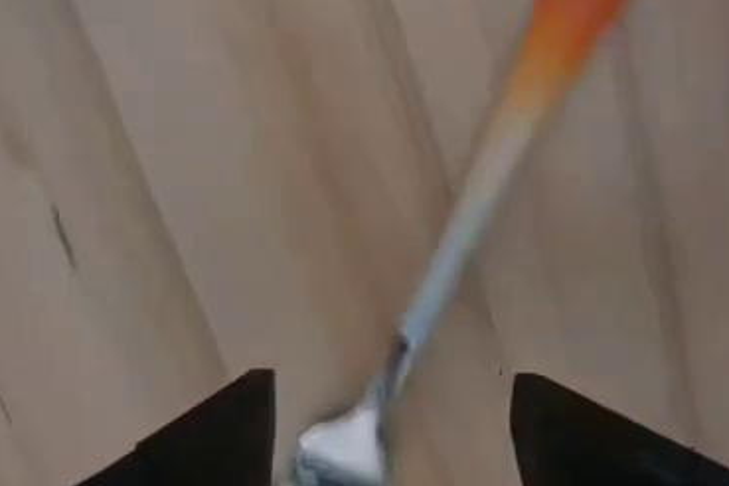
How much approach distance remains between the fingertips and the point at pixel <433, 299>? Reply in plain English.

Roughly 1.9 cm.

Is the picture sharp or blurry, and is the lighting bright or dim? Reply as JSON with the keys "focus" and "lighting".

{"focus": "blurry", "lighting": "dim"}

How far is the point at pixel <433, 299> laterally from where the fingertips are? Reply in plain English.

0.6 cm right to line up with the point at pixel <433, 299>.

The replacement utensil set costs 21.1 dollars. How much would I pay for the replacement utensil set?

The replacement utensil set costs 21.1 dollars.

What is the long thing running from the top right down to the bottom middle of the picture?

It looks like an eating utensil with a shiny metal end and a handle that fades from orange to pale blue.

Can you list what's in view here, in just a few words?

Utensil, wooden surface, two black gripper fingers

